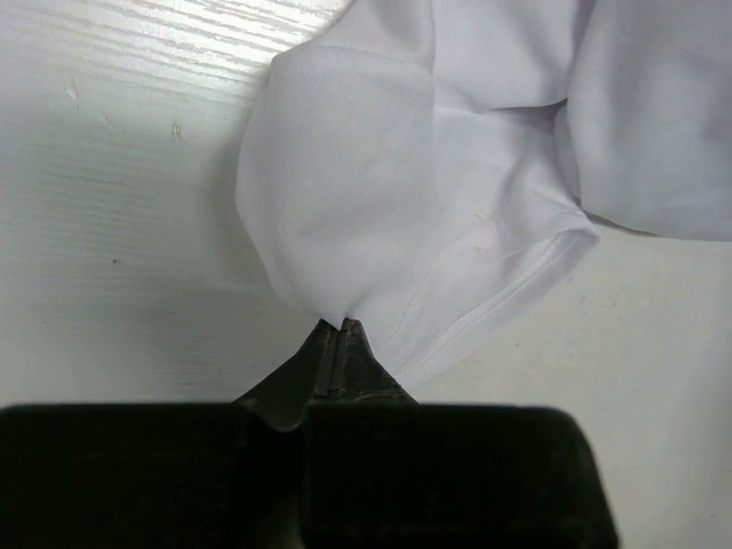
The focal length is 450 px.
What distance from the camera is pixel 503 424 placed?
3.3 centimetres

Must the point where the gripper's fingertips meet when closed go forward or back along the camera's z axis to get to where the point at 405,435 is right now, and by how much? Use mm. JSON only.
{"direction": "back", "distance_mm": 117}

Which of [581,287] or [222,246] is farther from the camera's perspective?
[581,287]

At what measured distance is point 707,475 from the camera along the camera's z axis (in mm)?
353

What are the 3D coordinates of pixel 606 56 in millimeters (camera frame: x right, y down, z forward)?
(86, -77, 154)

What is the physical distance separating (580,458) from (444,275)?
0.17 m

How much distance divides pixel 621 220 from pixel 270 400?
0.19 meters

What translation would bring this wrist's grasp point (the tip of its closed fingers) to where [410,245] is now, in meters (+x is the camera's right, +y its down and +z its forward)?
(0.028, -0.031, 0.041)

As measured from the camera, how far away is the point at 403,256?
19.1cm

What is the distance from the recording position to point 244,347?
19.1 cm

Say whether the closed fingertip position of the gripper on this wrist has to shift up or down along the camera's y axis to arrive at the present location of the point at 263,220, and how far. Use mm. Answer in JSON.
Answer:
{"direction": "up", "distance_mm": 38}

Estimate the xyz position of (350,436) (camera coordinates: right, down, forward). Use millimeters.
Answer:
(0, 12, 33)

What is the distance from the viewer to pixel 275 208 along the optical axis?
0.16 metres

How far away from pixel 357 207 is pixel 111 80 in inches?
3.59

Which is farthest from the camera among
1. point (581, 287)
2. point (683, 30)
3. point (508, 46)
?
point (581, 287)

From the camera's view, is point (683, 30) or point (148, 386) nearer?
point (683, 30)

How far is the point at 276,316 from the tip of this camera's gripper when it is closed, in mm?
50

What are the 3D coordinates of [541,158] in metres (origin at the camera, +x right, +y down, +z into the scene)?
(0.080, -0.053, 0.195)

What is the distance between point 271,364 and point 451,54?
5.66 inches

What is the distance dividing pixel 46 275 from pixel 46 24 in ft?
0.26

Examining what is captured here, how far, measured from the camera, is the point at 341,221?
6.59 inches

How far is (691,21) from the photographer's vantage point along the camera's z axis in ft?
0.44

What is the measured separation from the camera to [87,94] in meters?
0.14

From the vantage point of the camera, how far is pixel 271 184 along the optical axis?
0.16m

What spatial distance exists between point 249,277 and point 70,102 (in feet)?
0.27

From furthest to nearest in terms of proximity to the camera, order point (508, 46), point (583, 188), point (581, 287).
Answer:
point (581, 287) → point (583, 188) → point (508, 46)
